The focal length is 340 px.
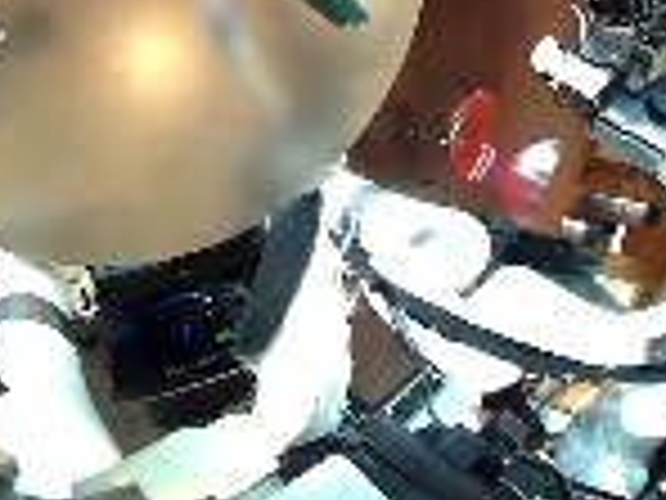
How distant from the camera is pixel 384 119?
162.6 centimetres

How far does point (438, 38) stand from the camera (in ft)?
5.248

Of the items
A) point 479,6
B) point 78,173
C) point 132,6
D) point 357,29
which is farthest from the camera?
point 479,6

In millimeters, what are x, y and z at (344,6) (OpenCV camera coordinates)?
(8, -295, 354)

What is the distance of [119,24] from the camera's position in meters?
0.255

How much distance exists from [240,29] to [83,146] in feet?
0.702

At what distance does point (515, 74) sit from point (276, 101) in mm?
2857

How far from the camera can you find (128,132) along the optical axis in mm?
324

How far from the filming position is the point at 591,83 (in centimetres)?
18.0

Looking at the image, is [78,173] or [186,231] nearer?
[78,173]

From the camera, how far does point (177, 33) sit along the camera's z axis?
291 millimetres

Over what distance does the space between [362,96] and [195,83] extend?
262 mm

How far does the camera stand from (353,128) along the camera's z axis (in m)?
0.512

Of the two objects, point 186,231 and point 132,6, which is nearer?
point 132,6

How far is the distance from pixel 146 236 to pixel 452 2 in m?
1.995

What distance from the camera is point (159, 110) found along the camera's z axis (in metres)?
0.329

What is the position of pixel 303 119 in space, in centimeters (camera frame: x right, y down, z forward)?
(-4.2, -16.9, 44.5)
